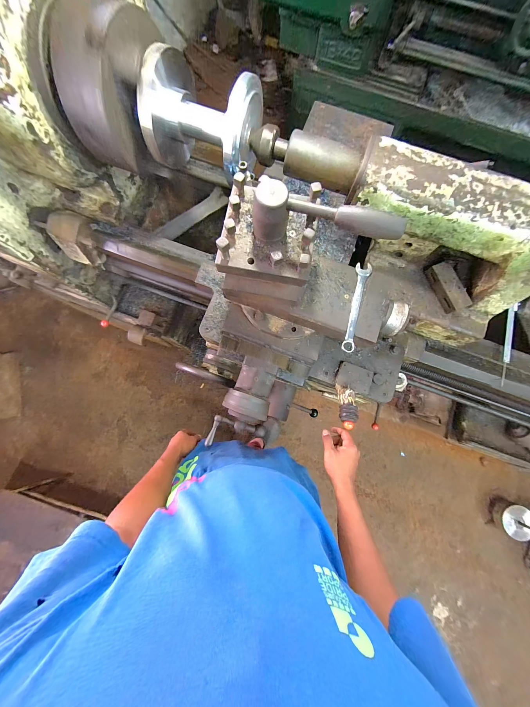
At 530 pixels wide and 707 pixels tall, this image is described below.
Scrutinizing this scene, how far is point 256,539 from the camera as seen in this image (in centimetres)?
29.5

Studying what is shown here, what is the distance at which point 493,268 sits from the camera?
499mm

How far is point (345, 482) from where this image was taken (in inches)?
20.06

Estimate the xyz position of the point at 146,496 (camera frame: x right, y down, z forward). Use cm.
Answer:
(-23.2, 27.9, 47.6)

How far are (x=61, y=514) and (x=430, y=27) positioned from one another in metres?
2.764

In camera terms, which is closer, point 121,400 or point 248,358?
point 248,358

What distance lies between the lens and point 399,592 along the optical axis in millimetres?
1287

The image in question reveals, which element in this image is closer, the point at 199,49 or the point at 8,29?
the point at 8,29

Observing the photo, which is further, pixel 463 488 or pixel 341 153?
pixel 463 488

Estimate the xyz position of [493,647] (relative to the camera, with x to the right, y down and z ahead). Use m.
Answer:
(1.208, 1.558, 1.288)

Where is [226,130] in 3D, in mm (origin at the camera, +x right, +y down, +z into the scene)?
(-63, -366, 400)

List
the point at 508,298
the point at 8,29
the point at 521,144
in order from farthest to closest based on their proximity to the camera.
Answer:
the point at 521,144 → the point at 508,298 → the point at 8,29

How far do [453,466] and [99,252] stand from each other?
194.2 centimetres

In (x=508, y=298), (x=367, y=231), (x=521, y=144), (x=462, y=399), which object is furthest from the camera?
(x=521, y=144)

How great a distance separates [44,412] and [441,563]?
2417mm

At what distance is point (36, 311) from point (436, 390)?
86.27 inches

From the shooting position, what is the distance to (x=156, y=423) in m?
1.429

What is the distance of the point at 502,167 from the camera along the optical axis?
4.620 ft

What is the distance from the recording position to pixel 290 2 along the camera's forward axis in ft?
3.874

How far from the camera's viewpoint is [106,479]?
1410mm

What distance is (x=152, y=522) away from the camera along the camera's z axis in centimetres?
36.3

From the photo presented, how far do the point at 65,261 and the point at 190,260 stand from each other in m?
0.408

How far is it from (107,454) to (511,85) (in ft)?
9.447
